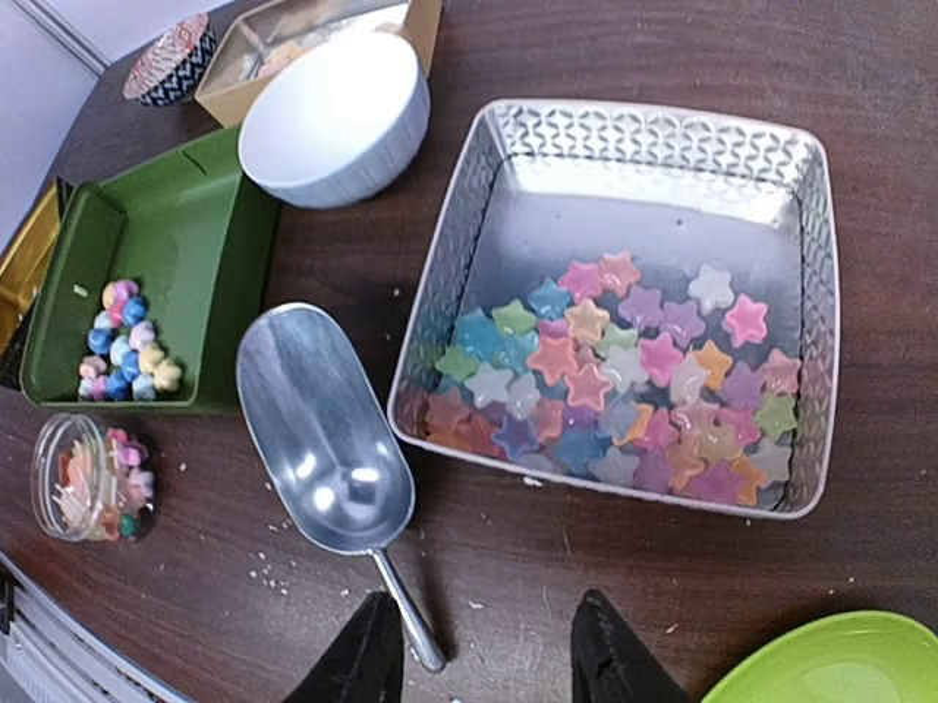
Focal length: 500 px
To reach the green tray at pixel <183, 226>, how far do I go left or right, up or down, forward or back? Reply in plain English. From the current fingertip position, the green tray at pixel <183, 226> is reached by moving 23.5 centimeters to the left, 4.0 centimeters up and 28.8 centimeters forward.
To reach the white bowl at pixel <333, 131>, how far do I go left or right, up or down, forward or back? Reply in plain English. From the current fingertip position, the white bowl at pixel <333, 131> is reached by moving 9.6 centimeters to the left, 9.9 centimeters up and 26.3 centimeters forward.
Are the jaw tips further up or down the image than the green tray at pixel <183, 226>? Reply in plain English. The jaw tips are further down in the image.
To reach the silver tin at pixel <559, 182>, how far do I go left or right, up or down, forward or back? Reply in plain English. From the current fingertip position, the silver tin at pixel <559, 182> is reached by moving 4.3 centimeters to the right, 6.6 centimeters up and 21.1 centimeters forward.
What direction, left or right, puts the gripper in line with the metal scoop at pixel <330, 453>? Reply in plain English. Horizontally, the metal scoop at pixel <330, 453> is offset from the gripper to the left.
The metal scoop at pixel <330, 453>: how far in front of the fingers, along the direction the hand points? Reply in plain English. In the pointing direction, the distance still to close between the jaws and the metal scoop at pixel <330, 453> is 12.1 centimeters.
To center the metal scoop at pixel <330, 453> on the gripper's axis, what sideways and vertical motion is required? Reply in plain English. The alignment correction needed for the metal scoop at pixel <330, 453> in the gripper's own frame is 7.0 centimeters to the left and 4.7 centimeters down.
